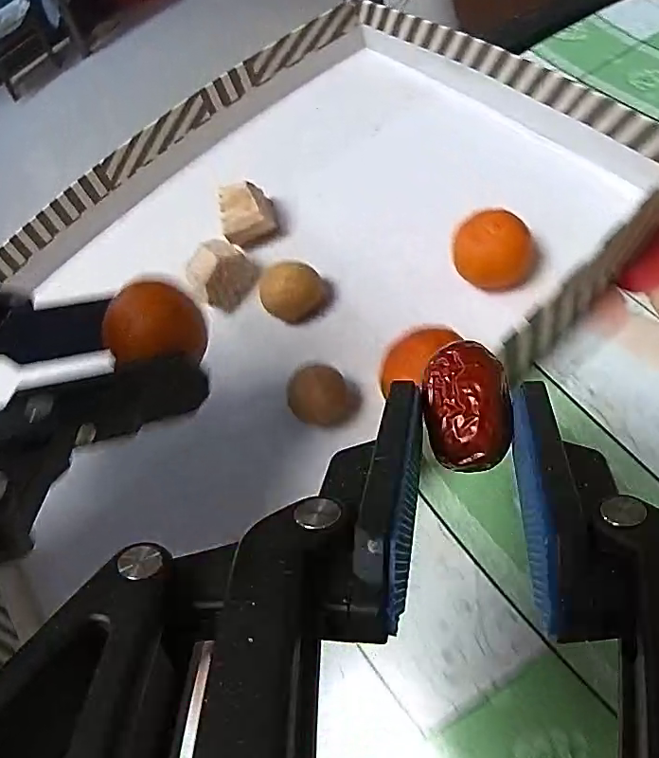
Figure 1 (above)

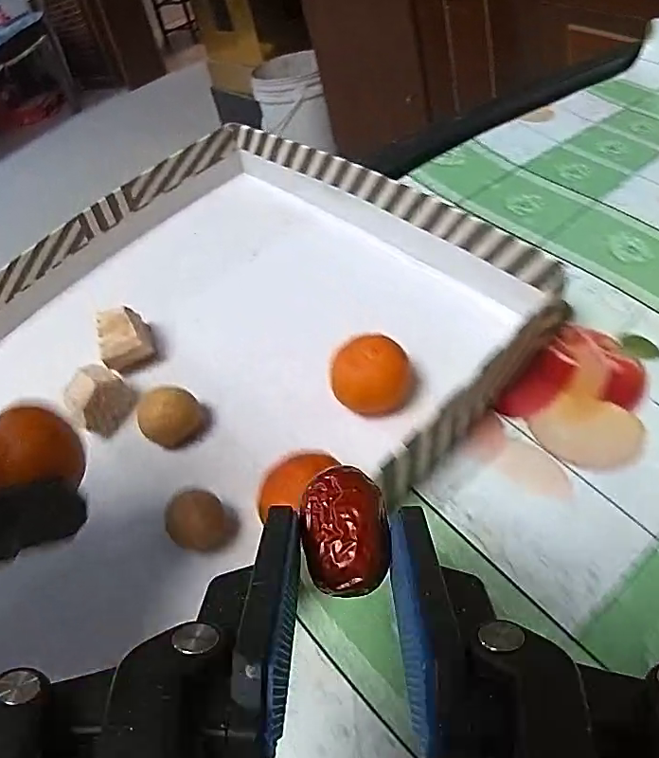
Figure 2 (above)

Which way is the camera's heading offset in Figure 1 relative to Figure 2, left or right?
Left.
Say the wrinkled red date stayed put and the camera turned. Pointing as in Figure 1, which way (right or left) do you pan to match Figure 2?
Right.
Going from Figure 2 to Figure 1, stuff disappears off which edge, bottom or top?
Top.
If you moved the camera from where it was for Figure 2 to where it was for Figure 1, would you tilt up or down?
Down.
